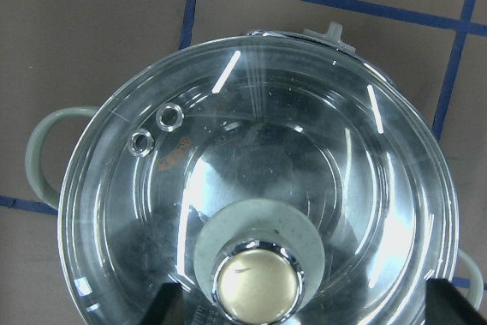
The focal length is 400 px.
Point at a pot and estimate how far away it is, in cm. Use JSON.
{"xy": [258, 226], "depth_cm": 19.9}
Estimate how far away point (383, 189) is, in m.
0.262
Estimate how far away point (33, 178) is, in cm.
24.5
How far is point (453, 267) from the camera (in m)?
0.242
